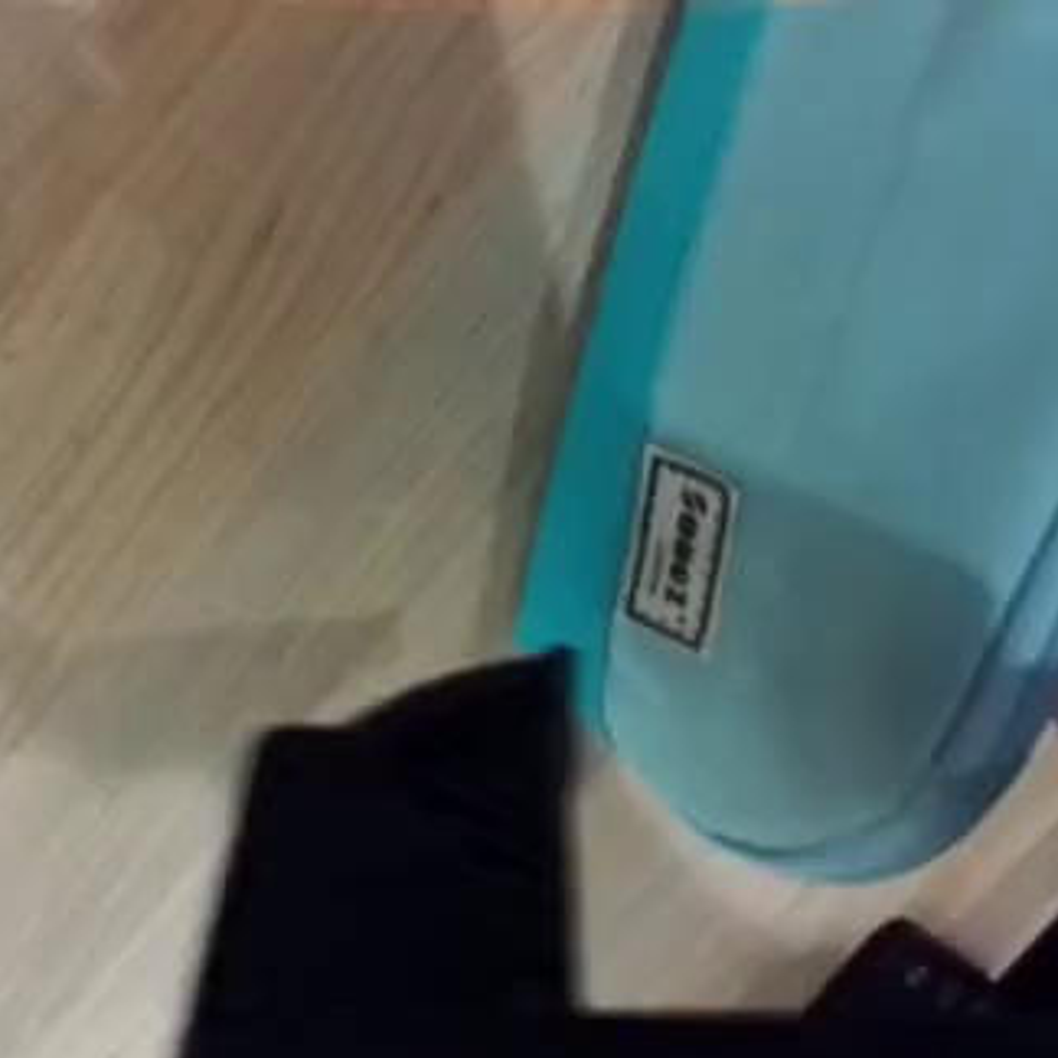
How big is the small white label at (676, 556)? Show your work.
Physical span ~ 3.1 cm
Endpoints: (662, 635), (693, 464)
Span in the image = sqrt((693 - 662)**2 + (635 - 464)**2) = 174 px
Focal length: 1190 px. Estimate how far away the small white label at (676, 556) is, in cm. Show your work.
Depth = focal length * physical span / span in the image = 1190 * 3.1 / 174 = 21.2 cm
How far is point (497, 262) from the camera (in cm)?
21.7
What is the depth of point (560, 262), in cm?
22.2
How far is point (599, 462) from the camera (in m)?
0.223
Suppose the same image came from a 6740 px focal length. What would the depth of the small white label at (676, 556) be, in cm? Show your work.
Depth = focal length * physical span / span in the image = 6740 * 3.1 / 174 = 120.1 cm
